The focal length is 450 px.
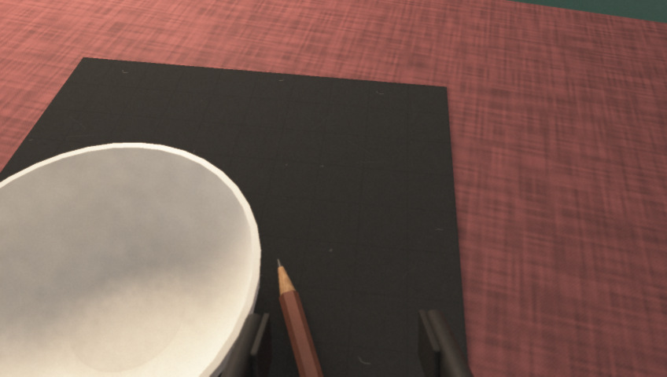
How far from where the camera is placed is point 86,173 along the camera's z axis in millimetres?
230

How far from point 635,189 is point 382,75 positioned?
18.8 centimetres

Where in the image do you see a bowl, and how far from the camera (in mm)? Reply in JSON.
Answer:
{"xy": [123, 265], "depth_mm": 238}

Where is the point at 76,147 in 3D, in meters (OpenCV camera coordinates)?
(-0.169, -0.027, 0.294)

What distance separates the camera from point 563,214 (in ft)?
0.889

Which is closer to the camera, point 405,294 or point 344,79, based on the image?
point 405,294

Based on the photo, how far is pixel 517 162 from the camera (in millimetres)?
295

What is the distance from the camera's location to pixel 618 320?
0.758 feet

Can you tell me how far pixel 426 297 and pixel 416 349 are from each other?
29 mm

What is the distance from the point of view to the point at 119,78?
1.103 ft

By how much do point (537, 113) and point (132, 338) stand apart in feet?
0.975

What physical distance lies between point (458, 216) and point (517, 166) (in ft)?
0.198

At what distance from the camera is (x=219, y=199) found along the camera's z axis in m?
0.225

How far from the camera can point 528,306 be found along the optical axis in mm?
235

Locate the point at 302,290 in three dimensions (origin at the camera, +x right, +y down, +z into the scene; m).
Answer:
(-0.016, 0.054, 0.236)

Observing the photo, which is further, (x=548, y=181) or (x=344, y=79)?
(x=344, y=79)

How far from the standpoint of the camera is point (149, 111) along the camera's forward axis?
31.6 centimetres

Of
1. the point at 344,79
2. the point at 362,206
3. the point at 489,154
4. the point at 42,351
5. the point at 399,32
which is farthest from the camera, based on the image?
the point at 399,32
